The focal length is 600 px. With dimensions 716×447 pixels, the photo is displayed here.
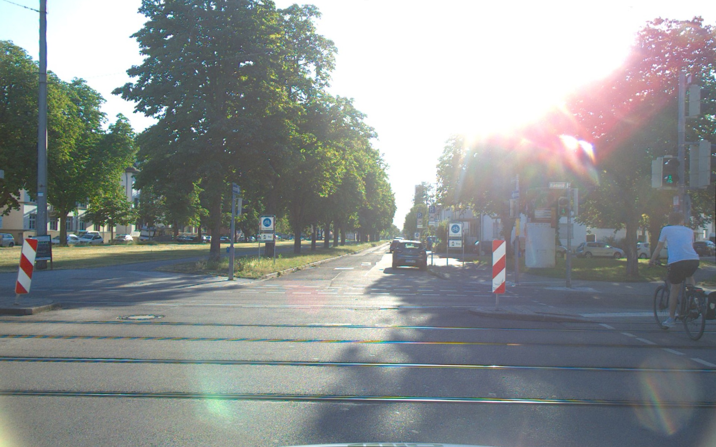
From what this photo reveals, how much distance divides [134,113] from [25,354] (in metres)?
20.9

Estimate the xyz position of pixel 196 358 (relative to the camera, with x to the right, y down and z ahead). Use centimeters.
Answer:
(-203, 160, 729)

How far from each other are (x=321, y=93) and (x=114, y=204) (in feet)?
103

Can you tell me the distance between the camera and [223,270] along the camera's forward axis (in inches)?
960

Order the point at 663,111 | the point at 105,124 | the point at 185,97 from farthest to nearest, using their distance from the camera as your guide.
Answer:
1. the point at 105,124
2. the point at 185,97
3. the point at 663,111

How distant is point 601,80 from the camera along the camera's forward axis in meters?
21.7

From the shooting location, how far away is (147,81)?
25.9 meters

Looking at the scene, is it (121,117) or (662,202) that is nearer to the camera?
(662,202)

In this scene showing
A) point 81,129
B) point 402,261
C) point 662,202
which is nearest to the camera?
point 402,261

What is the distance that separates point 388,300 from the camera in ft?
48.4

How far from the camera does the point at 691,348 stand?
8.16m

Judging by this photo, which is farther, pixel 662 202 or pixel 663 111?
pixel 662 202

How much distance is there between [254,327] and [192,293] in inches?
270

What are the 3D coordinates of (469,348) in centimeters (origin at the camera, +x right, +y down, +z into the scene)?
(139, 162, 796)

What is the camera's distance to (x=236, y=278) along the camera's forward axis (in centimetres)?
2224

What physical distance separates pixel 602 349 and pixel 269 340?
453cm

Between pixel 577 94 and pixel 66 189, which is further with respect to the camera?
pixel 66 189

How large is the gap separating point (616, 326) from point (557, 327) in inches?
46.2

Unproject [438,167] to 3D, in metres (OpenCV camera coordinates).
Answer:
(5.26, -3.54, 42.54)

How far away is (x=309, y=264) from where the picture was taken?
34.3 metres

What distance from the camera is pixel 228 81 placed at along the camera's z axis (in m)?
24.5

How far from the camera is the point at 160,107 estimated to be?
89.7ft

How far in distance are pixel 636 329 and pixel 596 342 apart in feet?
6.17
